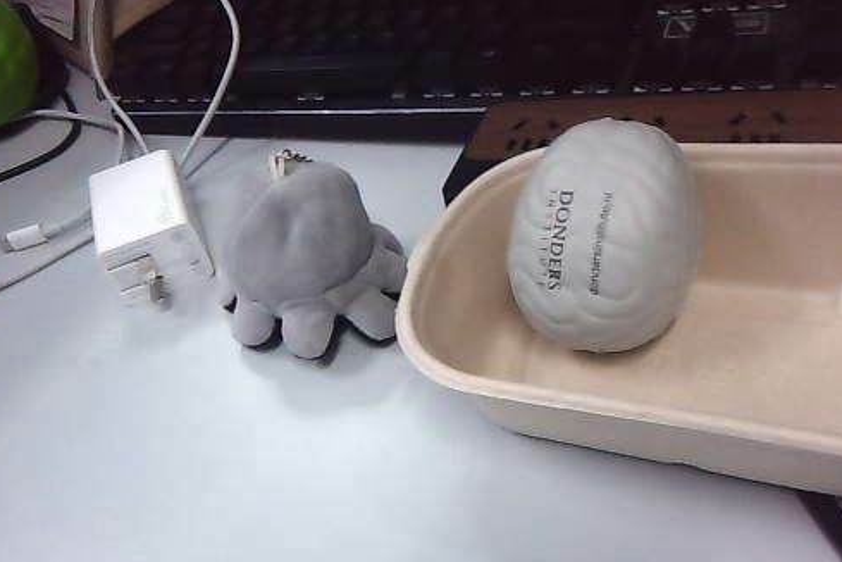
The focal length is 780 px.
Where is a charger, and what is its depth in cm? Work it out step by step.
Pixel: (150, 243)
Edge pixels: (97, 251), (193, 210)
Span in pixels = √((193 − 97)² + (251 − 210)²) = 104 px
True span ≈ 4.4 cm
Distance = focal length × true span / span in pixels = 780 × 4.4 / 104 = 33.0 cm
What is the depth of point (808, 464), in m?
0.197
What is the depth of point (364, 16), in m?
0.412
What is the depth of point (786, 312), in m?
0.266
